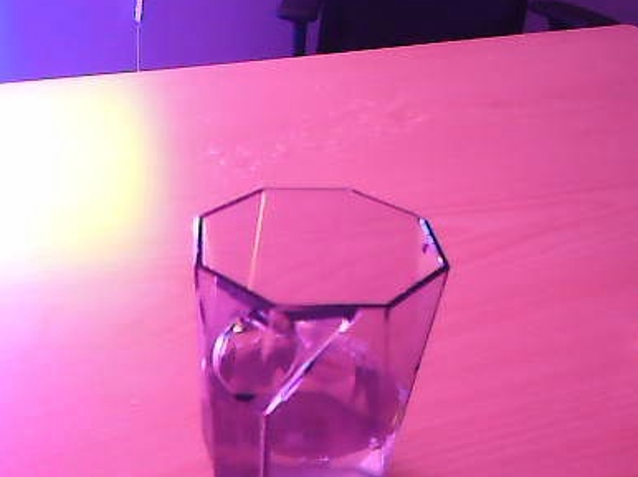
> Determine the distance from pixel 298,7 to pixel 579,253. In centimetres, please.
121.5
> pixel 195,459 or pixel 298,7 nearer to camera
pixel 195,459
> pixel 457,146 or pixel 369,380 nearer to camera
pixel 369,380
